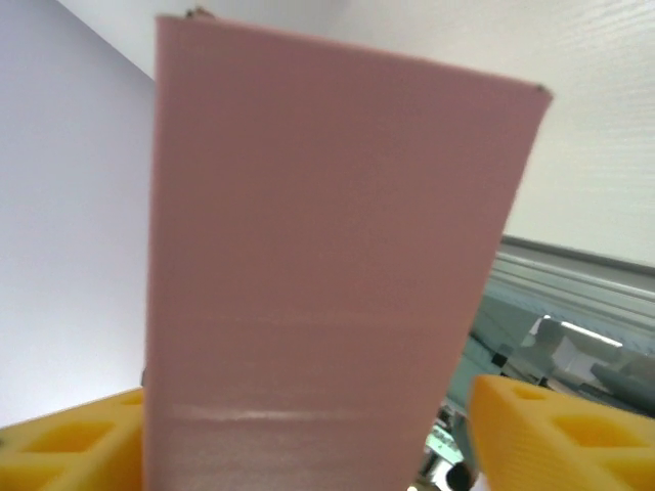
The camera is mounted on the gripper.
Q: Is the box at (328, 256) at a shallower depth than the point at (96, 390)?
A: Yes
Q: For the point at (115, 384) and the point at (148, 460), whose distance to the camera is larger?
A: point at (115, 384)
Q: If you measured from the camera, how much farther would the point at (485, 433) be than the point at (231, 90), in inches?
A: 1.6
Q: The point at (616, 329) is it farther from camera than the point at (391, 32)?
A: Yes
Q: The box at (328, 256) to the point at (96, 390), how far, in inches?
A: 30.6
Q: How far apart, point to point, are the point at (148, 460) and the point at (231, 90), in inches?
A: 2.3
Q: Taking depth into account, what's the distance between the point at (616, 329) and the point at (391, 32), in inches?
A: 12.1
